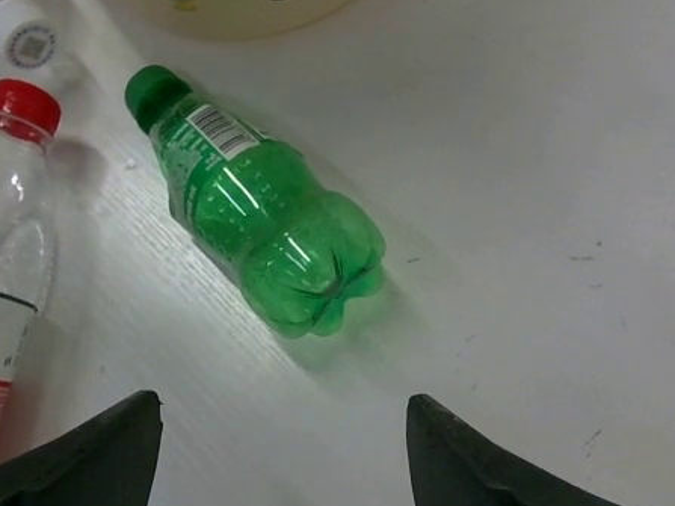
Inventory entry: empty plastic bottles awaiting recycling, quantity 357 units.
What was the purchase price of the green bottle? The photo cannot show that.
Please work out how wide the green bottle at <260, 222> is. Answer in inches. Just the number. 2.3
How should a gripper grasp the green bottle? Gently around its body, without crushing it.
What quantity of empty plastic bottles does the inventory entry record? 357 units.
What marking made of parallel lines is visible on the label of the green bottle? A black-and-white barcode is printed on the label.
